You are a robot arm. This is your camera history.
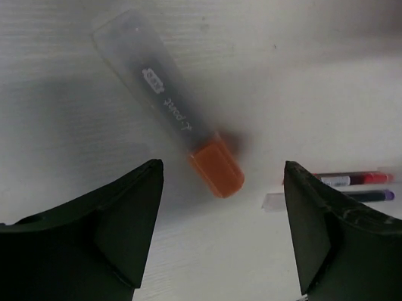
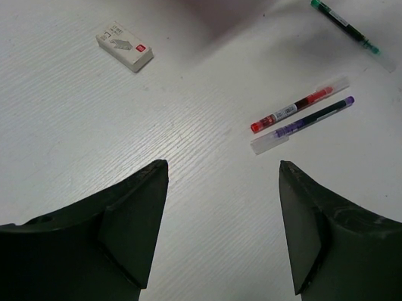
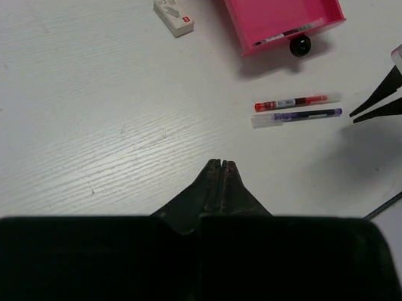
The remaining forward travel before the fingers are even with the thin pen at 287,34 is 0.263 meters.
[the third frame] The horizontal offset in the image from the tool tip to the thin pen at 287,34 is 0.075 meters right.
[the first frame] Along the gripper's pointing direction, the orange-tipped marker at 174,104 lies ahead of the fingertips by 0.026 meters.
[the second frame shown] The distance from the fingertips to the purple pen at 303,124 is 0.212 meters.
